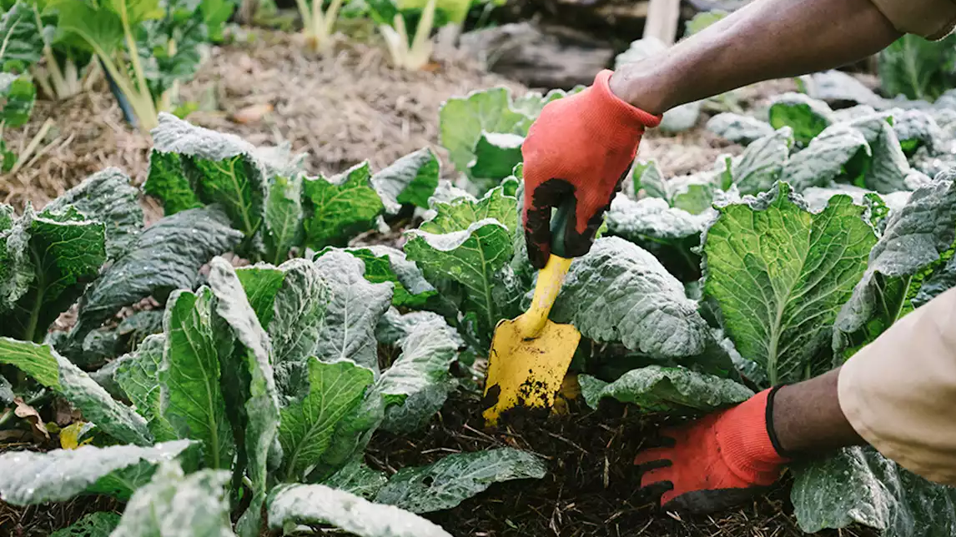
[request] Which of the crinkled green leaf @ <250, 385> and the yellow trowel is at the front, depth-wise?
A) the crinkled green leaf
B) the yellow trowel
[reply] A
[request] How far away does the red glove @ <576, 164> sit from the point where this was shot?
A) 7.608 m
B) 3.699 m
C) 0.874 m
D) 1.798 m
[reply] C
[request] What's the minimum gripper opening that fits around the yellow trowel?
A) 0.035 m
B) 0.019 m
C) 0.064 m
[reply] C
